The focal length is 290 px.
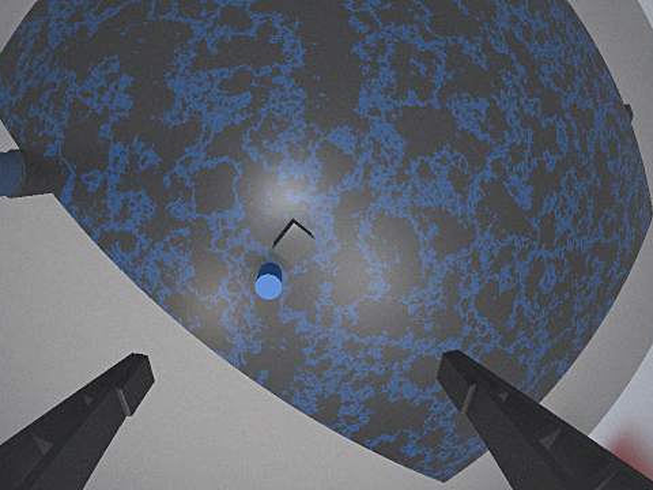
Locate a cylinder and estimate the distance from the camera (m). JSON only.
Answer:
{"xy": [268, 281], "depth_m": 0.349}

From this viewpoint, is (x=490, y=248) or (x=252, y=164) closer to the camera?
(x=252, y=164)

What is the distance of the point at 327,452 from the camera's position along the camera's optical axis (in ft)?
4.256

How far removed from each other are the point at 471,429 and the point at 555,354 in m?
0.286

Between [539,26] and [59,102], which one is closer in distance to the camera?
[59,102]

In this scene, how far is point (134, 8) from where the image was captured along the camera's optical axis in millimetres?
276

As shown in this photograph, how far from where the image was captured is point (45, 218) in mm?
836

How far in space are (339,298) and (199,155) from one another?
283 millimetres

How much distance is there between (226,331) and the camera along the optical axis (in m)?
0.410

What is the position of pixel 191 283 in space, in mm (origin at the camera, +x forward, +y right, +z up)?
(387, -195, -57)

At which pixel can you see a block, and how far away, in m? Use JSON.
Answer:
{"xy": [293, 241], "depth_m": 0.347}

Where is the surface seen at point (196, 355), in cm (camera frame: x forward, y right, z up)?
(106.8, -53.2, -46.6)

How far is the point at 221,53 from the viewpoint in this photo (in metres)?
0.323

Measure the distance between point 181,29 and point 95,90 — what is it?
0.162 metres

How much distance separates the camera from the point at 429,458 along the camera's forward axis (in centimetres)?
56.0

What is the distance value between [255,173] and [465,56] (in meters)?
0.390

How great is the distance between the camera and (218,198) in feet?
1.206

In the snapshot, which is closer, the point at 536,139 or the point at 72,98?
the point at 72,98

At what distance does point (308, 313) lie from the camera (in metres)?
0.422
